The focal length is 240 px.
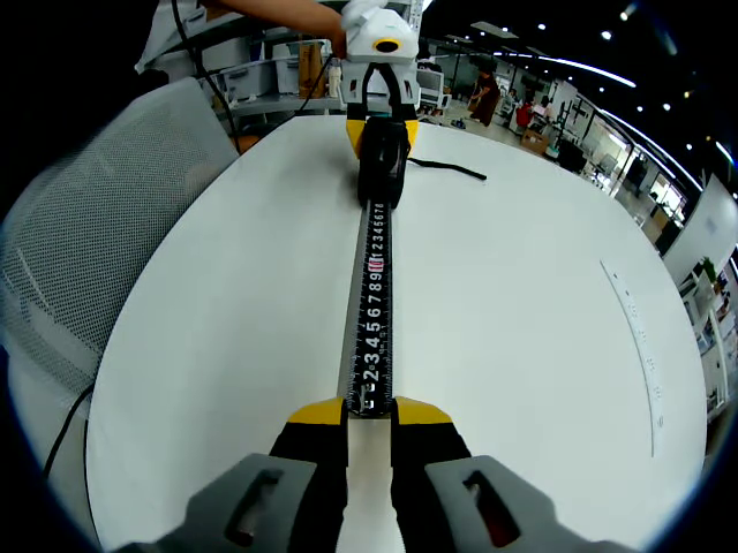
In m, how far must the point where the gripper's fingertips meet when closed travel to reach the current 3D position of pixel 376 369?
0.016

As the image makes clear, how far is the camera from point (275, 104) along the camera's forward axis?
0.789 meters

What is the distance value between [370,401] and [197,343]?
123 mm

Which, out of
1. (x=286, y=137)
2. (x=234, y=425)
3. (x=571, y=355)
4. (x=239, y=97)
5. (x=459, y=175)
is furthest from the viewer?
(x=239, y=97)

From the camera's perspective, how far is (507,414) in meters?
0.123

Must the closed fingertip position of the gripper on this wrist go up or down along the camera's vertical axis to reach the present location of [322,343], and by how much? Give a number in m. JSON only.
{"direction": "up", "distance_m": 0.025}

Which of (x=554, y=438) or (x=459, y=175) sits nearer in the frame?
(x=554, y=438)

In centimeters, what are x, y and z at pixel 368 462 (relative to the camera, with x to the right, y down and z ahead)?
(-0.3, 9.5, 10.4)

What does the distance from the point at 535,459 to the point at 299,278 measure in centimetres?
21.4

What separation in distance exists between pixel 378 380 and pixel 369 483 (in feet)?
0.196

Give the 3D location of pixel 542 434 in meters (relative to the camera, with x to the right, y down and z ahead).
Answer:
(0.115, 0.103, 0.112)

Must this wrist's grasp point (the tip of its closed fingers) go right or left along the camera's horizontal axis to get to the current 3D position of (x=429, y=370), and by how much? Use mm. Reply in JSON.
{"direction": "right", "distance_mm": 30}

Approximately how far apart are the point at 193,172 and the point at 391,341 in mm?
353

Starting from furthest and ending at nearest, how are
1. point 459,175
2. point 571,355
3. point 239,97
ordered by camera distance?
point 239,97 > point 459,175 > point 571,355

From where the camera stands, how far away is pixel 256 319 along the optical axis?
0.493 ft

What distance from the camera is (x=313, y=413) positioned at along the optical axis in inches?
3.32

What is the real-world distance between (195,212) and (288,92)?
1.186m

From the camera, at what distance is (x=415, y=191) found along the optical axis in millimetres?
266

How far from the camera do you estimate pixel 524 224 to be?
0.256 metres

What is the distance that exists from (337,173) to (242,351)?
235mm

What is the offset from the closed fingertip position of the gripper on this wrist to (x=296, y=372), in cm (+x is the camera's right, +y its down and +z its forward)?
(-4.9, -1.0, 0.7)

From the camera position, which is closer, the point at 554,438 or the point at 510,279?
the point at 554,438

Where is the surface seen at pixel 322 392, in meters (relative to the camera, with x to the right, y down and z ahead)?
(-0.029, 0.061, 0.127)

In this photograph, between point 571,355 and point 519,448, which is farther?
point 571,355

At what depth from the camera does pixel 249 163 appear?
29.8 cm

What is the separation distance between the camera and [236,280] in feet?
0.551

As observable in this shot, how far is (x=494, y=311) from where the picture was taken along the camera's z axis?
172mm
